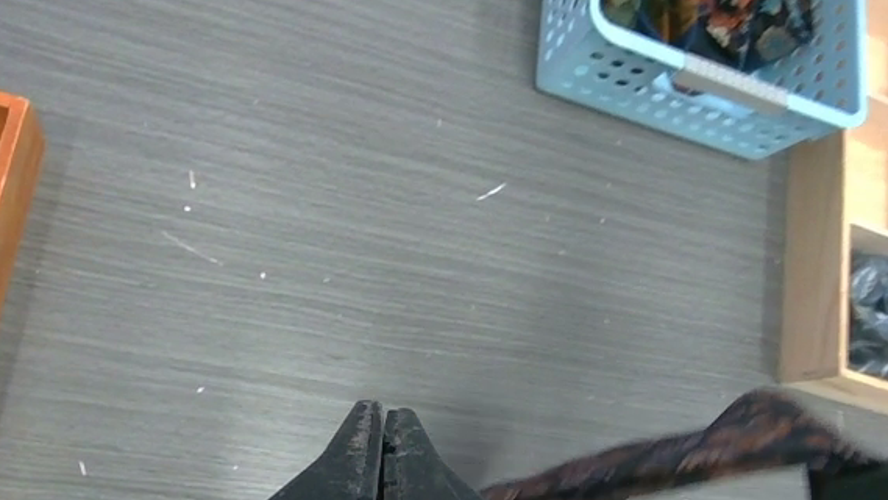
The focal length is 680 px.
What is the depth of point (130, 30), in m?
0.38
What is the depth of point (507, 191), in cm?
44.0
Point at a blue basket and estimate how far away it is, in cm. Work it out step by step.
Position in the image: (748, 113)
Endpoints: (537, 61), (863, 61)
Size in pixels = 863 − 537 = 326 px
Real size ≈ 21.9 cm
Distance from the camera = focal length × real size ÷ size in pixels = 680 × 21.9 ÷ 326 = 45.7 cm
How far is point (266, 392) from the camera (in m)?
0.37
